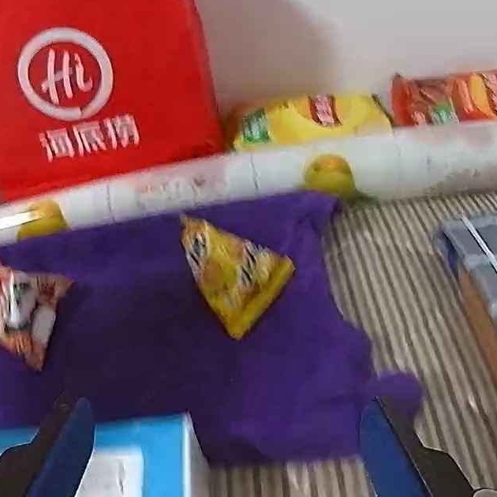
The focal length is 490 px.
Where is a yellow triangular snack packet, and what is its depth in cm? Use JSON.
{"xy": [237, 279], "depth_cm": 33.6}
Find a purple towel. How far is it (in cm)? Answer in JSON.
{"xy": [139, 364], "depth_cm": 33.1}
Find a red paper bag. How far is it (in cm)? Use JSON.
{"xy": [68, 56], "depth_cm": 35.2}
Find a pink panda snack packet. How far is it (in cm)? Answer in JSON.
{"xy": [10, 308], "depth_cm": 33.8}
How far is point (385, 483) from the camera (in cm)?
9.4
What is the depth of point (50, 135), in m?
0.41
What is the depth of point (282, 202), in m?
0.38
